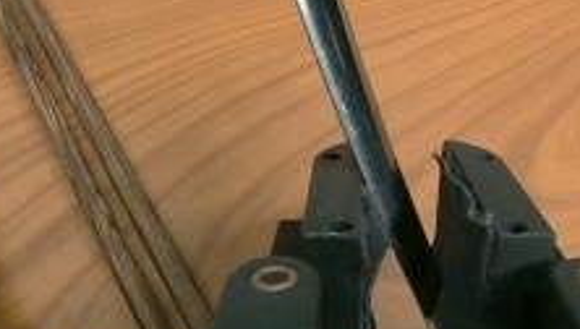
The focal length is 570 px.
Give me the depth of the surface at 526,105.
Somewhere near 165 millimeters.
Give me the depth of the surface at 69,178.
Somewhere near 138 millimeters.
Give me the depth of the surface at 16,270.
Somewhere near 128 millimeters.
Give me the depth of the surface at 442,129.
Somewhere near 158 millimeters.
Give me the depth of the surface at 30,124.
Somewhere near 144 millimeters.
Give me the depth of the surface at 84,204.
Somewhere near 135 millimeters.
